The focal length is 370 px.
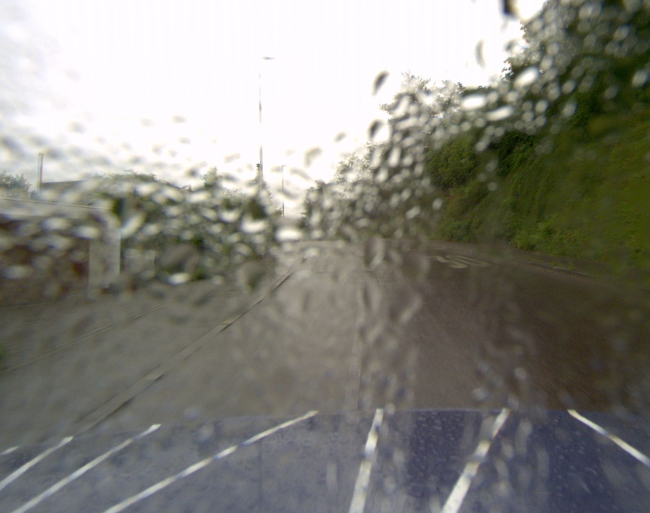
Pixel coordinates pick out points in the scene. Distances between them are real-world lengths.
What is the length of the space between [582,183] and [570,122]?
3514 mm

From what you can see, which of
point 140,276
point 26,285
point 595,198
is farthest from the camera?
point 140,276

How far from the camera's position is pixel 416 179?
1322 inches

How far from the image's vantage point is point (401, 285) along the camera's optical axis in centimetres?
918

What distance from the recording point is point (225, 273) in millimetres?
11418

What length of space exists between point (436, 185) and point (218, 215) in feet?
61.6

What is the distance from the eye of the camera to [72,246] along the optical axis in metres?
13.9

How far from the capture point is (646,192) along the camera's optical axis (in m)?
8.51

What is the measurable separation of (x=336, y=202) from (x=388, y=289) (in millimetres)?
62830

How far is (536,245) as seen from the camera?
13.2 metres

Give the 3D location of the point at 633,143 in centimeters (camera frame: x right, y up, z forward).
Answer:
(933, 337, 974)

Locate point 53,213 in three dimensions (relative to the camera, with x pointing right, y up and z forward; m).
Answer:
(-8.09, 1.39, 12.73)

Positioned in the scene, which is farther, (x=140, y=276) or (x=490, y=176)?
(x=490, y=176)

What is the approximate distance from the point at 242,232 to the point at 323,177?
207 ft

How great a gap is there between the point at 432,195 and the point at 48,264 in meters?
24.2

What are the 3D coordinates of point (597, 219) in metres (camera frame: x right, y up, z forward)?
(8.11, 1.07, 9.95)

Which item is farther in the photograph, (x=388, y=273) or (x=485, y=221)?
(x=485, y=221)

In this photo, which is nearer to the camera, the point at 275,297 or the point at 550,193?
the point at 275,297

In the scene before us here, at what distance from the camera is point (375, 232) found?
43263 mm

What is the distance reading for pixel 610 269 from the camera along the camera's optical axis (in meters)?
8.63

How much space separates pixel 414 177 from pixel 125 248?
83.2 ft

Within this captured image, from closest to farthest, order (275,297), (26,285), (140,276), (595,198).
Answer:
(275,297), (595,198), (26,285), (140,276)

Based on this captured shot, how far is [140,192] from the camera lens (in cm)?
2428
